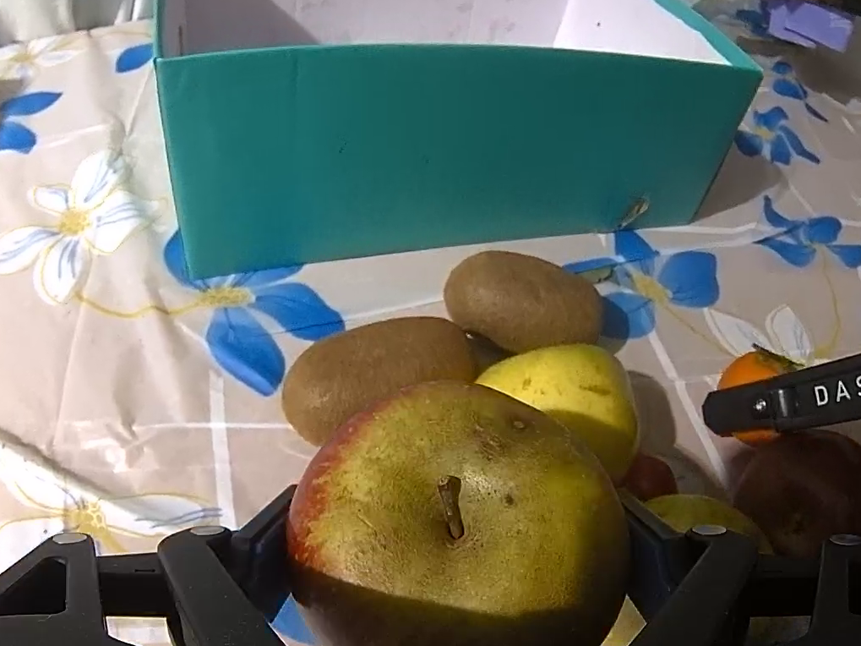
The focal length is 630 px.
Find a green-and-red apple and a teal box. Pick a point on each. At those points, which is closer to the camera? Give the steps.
Green-and-red apple: at (455, 463), depth: about 11.0 cm
Teal box: at (435, 152), depth: about 25.6 cm
Depths: 11.0 < 25.6
Closer: green-and-red apple
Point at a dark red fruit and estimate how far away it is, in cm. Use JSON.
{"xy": [818, 489], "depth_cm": 18.7}
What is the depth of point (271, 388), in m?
0.241
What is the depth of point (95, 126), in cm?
32.8
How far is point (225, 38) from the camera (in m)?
0.368
